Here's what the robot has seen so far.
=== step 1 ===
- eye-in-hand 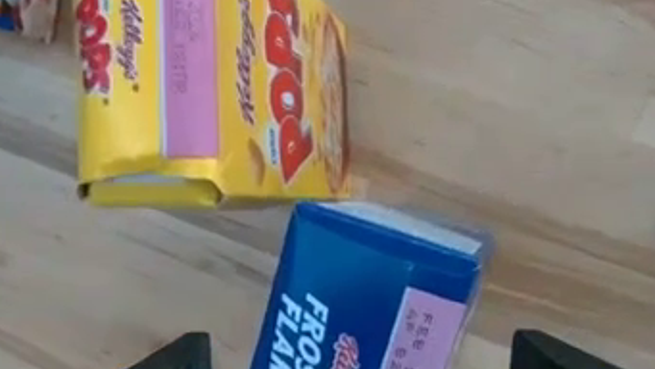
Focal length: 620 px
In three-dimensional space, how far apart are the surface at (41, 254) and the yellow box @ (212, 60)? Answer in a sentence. Measured point to point, the surface at (41, 254) and the yellow box @ (212, 60) are 20.6 centimetres apart.
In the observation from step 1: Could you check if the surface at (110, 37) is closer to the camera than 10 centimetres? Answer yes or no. No.
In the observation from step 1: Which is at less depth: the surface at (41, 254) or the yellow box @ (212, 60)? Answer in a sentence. Checking the surface at (41, 254) against the yellow box @ (212, 60), the one with less depth is the yellow box @ (212, 60).
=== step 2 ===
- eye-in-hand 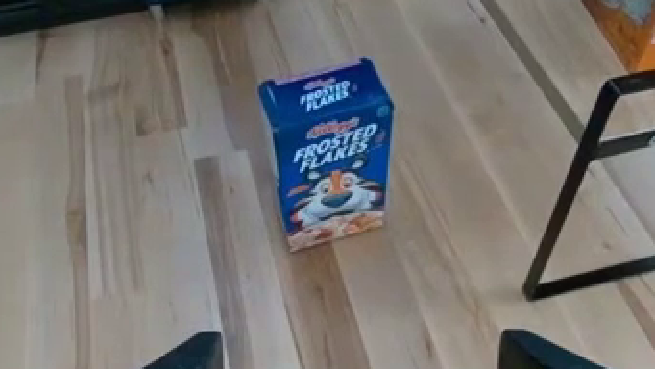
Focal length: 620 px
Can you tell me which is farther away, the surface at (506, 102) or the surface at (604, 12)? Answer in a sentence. Of the surface at (506, 102) and the surface at (604, 12), the more remote from the camera is the surface at (506, 102).
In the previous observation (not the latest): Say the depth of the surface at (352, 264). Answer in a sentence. The distance between the lens and the surface at (352, 264) is 13.2 centimetres.
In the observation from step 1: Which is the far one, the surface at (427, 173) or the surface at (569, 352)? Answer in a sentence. For the surface at (427, 173) versus the surface at (569, 352), the deeper object is the surface at (427, 173).
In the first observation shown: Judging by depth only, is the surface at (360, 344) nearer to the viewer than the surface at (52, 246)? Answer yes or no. Yes.
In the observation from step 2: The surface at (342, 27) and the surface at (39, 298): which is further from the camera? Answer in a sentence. Checking the surface at (342, 27) against the surface at (39, 298), the farther from the camera turns out to be the surface at (342, 27).
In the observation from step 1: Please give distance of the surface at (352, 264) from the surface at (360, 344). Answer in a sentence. The real-world distance between the surface at (352, 264) and the surface at (360, 344) is approximately 1.7 centimetres.
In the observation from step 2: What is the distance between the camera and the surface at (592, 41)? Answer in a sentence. The camera is separated from the surface at (592, 41) by 36.0 centimetres.
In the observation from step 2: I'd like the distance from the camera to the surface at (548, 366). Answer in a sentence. The photo places the surface at (548, 366) at a depth of 8.7 centimetres.
